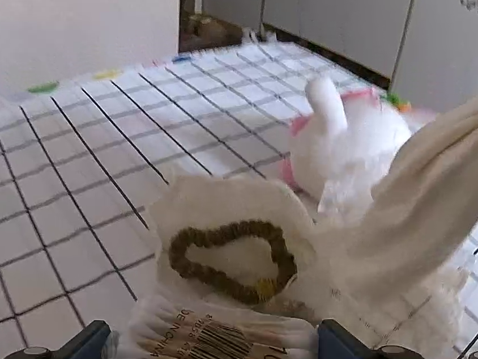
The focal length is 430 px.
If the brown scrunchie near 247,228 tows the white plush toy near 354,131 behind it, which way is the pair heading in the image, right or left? left
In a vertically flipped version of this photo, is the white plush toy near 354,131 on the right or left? right
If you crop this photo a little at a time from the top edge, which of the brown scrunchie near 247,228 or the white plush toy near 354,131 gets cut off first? the white plush toy
